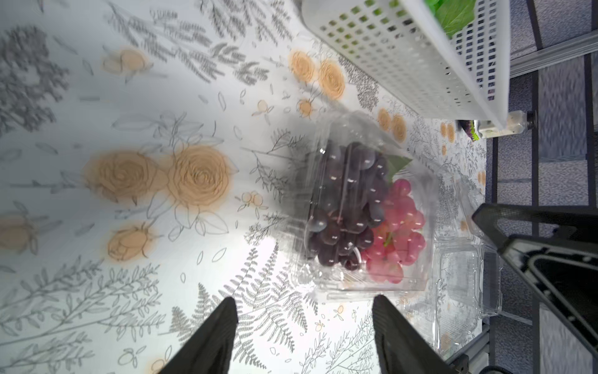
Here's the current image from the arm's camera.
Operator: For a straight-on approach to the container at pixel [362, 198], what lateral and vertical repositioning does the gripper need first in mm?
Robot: 46 right; 7 up
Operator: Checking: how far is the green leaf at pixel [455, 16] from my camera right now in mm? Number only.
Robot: 315
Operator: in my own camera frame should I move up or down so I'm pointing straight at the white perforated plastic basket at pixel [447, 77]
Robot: up
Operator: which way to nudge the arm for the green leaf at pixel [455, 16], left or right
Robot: right
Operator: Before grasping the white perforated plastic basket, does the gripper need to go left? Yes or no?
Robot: no
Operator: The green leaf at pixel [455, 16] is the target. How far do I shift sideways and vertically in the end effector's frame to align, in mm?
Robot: 230 right; 158 up
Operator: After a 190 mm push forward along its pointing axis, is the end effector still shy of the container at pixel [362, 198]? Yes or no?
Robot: no
